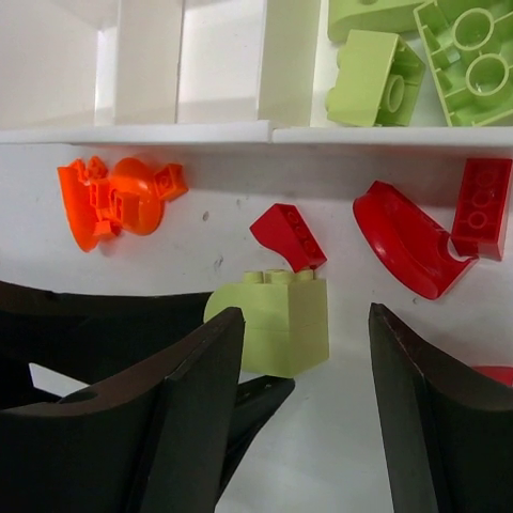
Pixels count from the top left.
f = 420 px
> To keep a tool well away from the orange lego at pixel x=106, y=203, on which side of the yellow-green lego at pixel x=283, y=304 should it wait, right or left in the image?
right
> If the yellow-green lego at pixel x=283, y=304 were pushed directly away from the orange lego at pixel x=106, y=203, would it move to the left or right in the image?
right
